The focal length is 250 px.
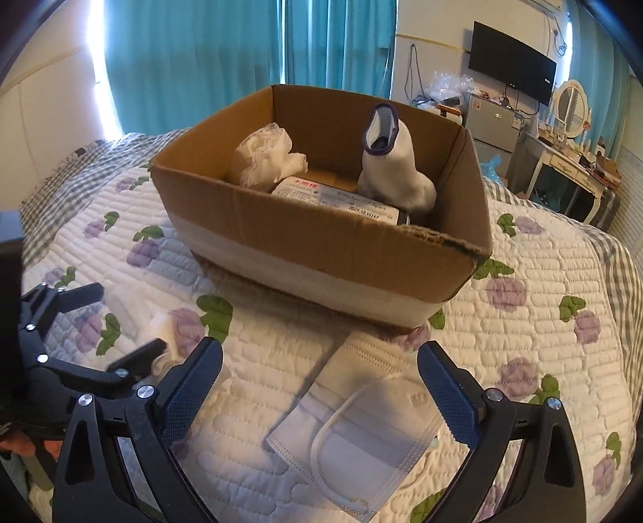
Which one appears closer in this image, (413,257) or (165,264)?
(413,257)

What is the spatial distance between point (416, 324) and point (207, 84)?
1.553m

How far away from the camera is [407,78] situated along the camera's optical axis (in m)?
1.354

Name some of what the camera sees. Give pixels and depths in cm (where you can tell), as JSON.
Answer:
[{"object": "wall television", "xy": [512, 62]}, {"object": "open cardboard box", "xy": [322, 250], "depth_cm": 12.8}, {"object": "purple cuff", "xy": [377, 151], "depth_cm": 14.7}, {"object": "printed packet", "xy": [334, 199], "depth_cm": 18.9}, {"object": "white face mask", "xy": [362, 435], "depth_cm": 10.8}, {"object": "crumpled white cloth", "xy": [267, 155], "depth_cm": 17.9}]

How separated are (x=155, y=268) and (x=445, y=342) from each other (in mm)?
278

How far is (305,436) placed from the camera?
0.391 ft

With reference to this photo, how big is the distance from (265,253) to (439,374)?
11.5 cm

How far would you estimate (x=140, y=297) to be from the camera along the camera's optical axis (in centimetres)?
19.1

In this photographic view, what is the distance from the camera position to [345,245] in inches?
4.73

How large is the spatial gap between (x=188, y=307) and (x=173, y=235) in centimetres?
9.8

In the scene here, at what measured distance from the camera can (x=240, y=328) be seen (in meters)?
0.182

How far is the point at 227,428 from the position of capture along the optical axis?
13.1cm

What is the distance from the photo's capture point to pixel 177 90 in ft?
2.787

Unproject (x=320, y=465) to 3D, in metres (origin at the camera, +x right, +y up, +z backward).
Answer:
(0.000, -0.104, -0.102)

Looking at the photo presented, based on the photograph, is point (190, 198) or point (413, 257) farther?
point (190, 198)

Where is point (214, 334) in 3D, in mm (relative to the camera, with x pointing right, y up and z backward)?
(-82, -50, -177)

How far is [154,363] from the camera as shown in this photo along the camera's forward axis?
128mm

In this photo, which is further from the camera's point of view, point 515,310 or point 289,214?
point 515,310
